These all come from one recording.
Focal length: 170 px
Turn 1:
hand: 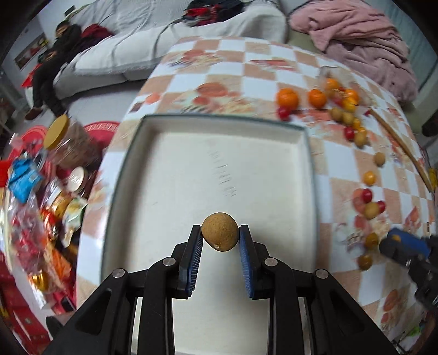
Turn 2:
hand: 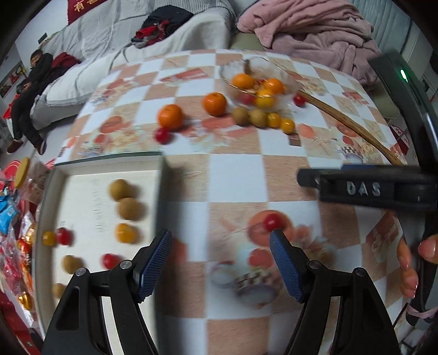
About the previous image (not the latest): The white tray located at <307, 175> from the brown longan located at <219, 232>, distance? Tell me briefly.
127 millimeters

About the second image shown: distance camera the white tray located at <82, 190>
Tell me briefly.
About 184 millimeters.

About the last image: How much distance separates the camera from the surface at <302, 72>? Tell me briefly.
The surface at <302, 72> sits about 310 millimeters away.

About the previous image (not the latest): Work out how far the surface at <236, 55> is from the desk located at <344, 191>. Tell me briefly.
Around 359 millimeters, point to point.

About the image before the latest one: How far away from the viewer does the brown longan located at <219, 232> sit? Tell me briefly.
108 millimeters from the camera.

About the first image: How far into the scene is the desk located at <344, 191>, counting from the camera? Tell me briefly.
Approximately 190 millimeters.

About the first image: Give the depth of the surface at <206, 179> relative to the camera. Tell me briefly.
Maybe 192 millimeters.

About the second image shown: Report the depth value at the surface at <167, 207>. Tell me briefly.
It's about 181 millimeters away.

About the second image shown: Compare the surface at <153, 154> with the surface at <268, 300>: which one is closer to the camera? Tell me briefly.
The surface at <268, 300> is closer to the camera.

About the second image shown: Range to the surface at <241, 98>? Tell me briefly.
212 millimeters from the camera.

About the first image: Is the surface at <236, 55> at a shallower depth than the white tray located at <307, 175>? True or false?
False

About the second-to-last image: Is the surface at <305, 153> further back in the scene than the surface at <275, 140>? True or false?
False

